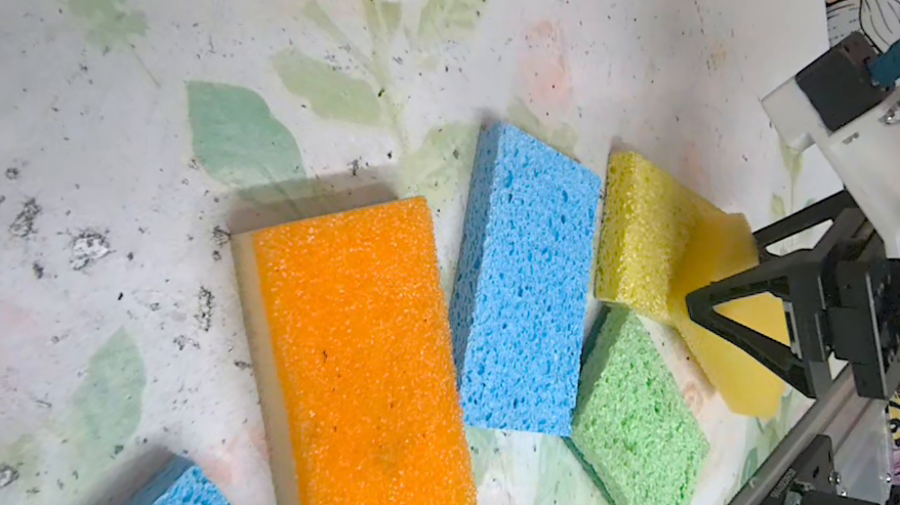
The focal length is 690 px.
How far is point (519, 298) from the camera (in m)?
0.301
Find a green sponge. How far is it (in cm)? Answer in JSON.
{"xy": [637, 433], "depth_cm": 35.9}
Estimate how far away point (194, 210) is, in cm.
21.1
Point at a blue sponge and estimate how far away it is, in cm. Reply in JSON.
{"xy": [534, 195], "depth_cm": 31.0}
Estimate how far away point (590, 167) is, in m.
0.368
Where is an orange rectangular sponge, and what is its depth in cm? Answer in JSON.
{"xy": [336, 280], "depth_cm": 22.5}
